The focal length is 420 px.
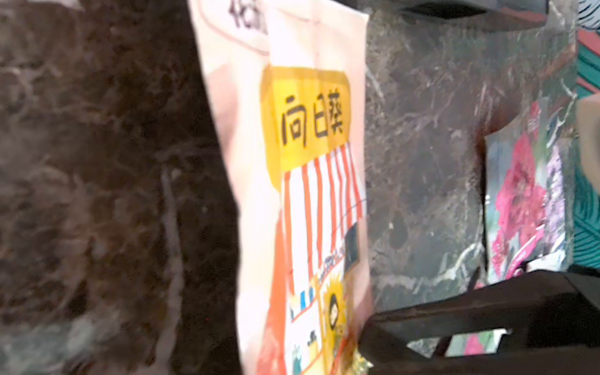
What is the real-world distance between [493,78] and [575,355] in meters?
0.213

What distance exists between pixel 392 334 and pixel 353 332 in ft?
0.045

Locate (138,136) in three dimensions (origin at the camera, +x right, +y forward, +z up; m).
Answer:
(-0.036, 0.091, 0.011)

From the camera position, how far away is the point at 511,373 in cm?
11.3

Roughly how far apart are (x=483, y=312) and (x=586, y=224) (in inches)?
23.47

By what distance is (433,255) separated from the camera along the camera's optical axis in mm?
223

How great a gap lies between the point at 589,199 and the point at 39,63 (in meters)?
0.717

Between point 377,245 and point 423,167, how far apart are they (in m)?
0.053

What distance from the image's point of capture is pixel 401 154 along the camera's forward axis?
18.8cm

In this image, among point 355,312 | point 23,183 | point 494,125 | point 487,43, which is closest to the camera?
point 23,183

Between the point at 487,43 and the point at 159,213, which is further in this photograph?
the point at 487,43

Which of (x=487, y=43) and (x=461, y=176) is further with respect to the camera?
(x=487, y=43)

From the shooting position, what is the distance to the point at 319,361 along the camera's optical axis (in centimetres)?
11.7

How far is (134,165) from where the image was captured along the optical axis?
90 millimetres

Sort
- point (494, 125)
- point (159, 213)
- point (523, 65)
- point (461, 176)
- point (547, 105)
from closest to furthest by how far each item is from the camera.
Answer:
point (159, 213)
point (461, 176)
point (494, 125)
point (523, 65)
point (547, 105)

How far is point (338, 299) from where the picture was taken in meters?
0.134

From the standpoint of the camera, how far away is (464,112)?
24.8cm

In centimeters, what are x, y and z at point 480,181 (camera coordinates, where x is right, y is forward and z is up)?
(11.5, 27.8, 0.4)

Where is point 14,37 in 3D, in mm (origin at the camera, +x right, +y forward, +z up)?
(-51, 71, 25)

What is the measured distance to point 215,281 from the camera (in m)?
0.110

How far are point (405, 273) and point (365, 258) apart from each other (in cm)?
5.3

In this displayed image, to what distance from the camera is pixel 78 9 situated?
3.09 inches

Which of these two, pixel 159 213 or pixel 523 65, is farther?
pixel 523 65
